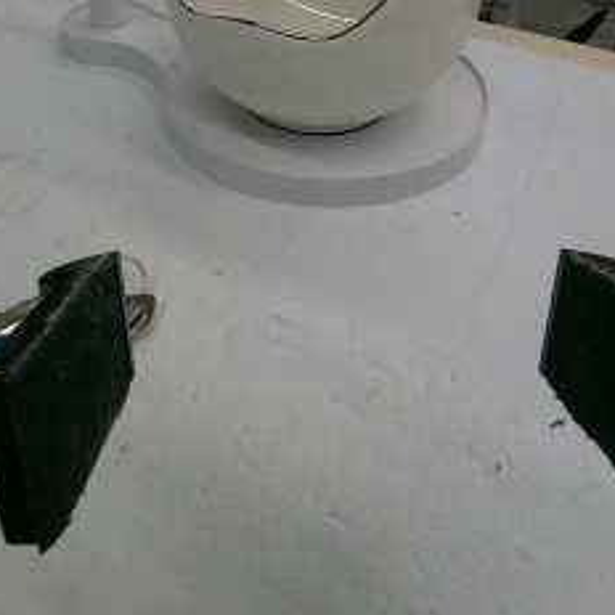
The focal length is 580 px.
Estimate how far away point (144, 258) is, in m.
0.231
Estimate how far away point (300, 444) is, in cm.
17.9
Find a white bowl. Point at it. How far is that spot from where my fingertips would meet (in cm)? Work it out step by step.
Where the fingertips would meet: pixel (336, 351), depth: about 11.2 cm
White bowl: pixel (324, 62), depth: about 21.2 cm
Forward = object depth - fingertip depth = 21.2 - 11.2 = 10.0 cm
Right of the fingertips: about 0.4 cm
Down from the fingertips: about -10.1 cm
Distance = sqrt(forward^2 + right^2 + down^2) = sqrt(10.0^2 + 0.4^2 + (-10.1)^2) = 14.2 cm
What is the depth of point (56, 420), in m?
0.081
